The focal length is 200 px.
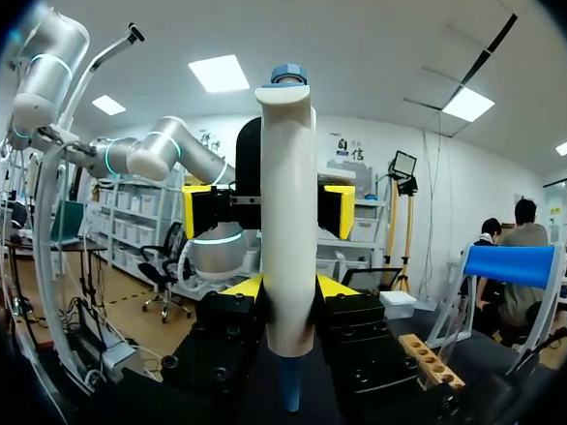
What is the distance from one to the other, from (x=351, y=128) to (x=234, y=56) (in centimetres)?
177.1

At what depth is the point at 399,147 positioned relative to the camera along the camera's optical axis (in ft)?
7.89

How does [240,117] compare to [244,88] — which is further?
[240,117]

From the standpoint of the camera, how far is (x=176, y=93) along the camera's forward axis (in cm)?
224.1

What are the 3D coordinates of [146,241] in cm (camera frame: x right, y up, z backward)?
(-177.6, -39.6, -220.5)

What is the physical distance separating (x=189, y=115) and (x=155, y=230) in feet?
6.44

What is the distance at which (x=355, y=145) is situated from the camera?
2.49 m

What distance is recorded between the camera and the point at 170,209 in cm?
240.6

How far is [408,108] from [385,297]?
96.75 inches

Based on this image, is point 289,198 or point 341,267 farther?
point 341,267

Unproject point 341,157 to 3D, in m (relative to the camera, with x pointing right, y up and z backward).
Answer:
(0.740, 0.708, -2.495)

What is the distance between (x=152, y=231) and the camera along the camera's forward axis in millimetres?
2204

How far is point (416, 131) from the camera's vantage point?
2.39m

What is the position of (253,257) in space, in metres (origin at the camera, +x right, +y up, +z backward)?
(-0.303, -0.441, -1.983)

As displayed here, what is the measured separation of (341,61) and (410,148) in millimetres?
1612

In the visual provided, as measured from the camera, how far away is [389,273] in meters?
1.13

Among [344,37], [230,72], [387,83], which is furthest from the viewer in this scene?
[230,72]

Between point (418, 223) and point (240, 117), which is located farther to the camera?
point (240, 117)

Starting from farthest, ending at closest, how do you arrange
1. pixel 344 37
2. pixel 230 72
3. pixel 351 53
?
1. pixel 230 72
2. pixel 351 53
3. pixel 344 37

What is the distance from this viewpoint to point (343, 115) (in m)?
2.54

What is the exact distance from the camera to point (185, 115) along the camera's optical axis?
2.88m

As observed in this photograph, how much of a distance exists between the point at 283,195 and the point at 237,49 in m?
2.17

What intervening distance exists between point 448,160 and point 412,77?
1552 millimetres
